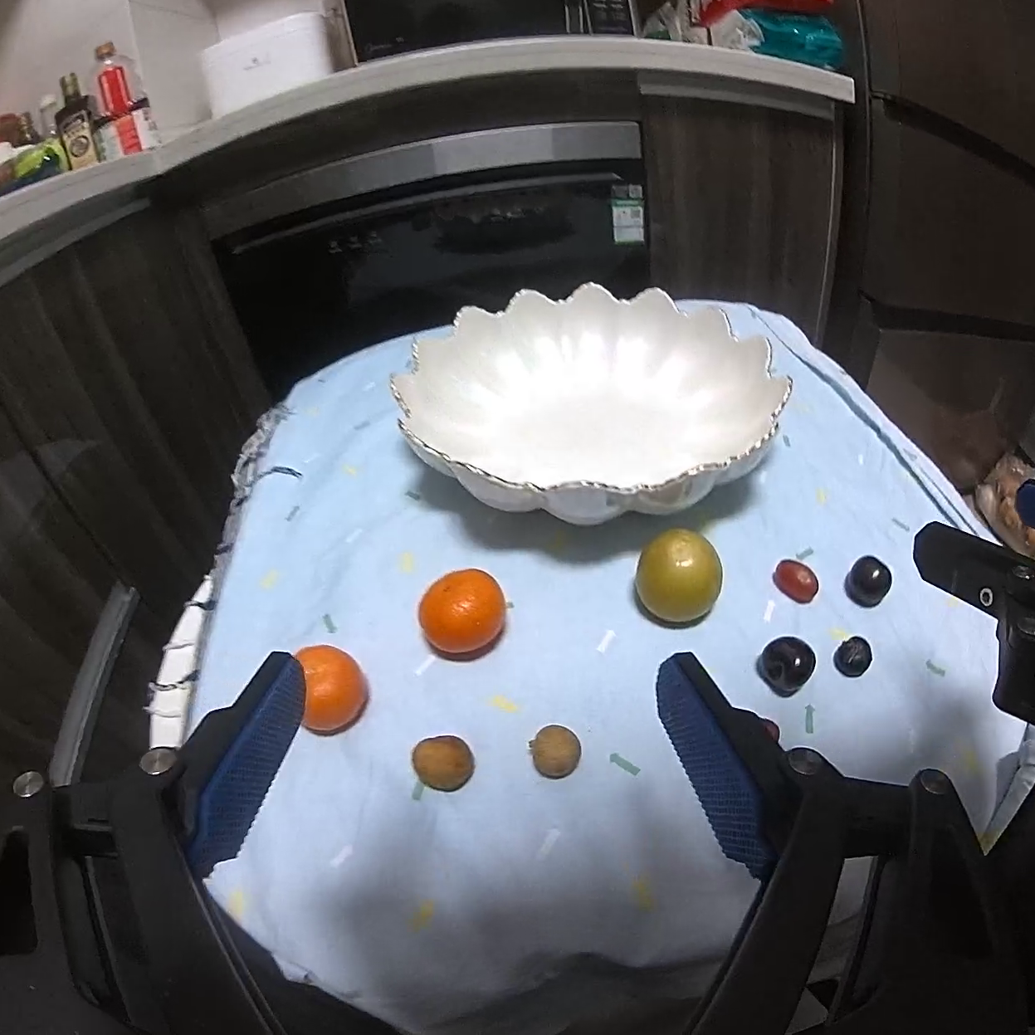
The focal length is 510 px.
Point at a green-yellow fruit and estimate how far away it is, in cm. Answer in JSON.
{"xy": [679, 577], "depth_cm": 23.8}
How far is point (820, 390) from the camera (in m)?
0.381
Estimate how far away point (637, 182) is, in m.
0.524
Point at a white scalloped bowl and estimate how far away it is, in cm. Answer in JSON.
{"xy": [589, 408], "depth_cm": 40.0}
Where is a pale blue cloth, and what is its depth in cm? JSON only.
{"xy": [486, 869], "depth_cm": 18.3}
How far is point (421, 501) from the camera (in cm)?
35.5
